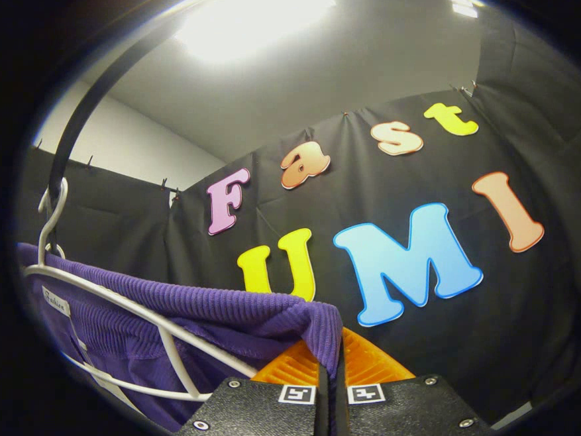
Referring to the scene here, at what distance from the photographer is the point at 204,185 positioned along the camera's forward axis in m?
1.20

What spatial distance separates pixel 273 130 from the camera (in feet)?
7.50

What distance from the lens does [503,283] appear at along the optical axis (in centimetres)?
31.3

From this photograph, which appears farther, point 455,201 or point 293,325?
point 455,201

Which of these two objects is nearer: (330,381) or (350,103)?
(330,381)

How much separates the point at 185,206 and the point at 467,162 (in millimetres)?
1404

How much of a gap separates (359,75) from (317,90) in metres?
0.47

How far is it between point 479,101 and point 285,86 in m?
1.72

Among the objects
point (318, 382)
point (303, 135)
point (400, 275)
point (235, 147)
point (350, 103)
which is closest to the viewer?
point (318, 382)

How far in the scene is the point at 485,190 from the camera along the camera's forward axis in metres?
0.44

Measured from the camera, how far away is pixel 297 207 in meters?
0.77

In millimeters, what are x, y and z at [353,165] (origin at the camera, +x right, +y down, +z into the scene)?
(226, -222, 740)

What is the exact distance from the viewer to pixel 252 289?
68.5 cm

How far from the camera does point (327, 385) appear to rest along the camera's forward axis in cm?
6.8

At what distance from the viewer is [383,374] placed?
0.07m

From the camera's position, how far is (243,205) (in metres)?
0.94

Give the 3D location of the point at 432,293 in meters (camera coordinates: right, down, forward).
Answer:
(0.342, 0.210, 0.405)

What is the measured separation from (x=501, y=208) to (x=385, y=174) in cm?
41.3

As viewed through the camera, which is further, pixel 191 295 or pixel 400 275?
pixel 400 275

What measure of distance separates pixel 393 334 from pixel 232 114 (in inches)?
94.71

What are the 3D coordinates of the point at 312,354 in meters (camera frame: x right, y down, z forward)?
(0.009, 0.091, 0.100)

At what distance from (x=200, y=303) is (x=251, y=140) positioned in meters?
2.57

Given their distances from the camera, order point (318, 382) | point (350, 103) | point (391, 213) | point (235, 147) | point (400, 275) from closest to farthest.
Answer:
point (318, 382) → point (400, 275) → point (391, 213) → point (350, 103) → point (235, 147)
